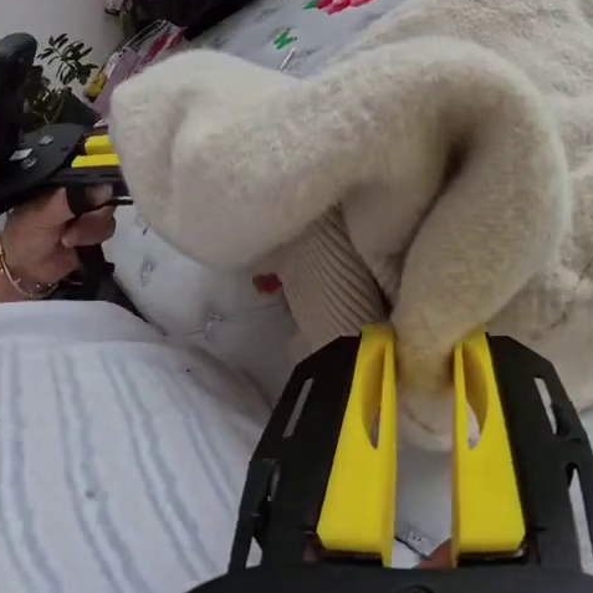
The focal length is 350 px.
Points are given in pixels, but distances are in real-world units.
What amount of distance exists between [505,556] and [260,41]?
61.5 centimetres

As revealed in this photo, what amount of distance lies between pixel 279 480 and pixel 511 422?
5.5 cm

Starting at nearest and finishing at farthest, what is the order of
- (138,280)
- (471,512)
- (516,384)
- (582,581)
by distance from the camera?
(582,581)
(471,512)
(516,384)
(138,280)

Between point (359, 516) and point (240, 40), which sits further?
point (240, 40)

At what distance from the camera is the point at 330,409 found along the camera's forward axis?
8.4 cm

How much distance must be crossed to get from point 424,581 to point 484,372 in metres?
0.058

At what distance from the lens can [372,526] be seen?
5.6cm

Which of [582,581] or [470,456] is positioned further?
[470,456]

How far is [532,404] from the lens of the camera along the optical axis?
0.068 metres

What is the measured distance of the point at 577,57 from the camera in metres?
0.166

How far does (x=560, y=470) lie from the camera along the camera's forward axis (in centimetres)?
5.2

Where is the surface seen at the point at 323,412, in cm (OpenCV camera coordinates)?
(0.6, 2.8, 8.4)

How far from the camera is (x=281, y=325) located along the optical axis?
0.279 meters

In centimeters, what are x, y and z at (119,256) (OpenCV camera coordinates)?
(-28.5, -6.6, 54.3)

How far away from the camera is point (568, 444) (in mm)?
56

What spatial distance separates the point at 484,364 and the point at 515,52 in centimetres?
26.2

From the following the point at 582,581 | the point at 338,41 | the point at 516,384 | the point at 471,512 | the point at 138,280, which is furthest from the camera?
the point at 138,280

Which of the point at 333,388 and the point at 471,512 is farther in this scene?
the point at 333,388

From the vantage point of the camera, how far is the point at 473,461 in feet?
0.201

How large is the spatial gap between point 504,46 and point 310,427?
0.302 metres

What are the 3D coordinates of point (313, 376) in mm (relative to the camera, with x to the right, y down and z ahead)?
(4, 22, 95)

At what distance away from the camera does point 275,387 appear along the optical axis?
273 millimetres
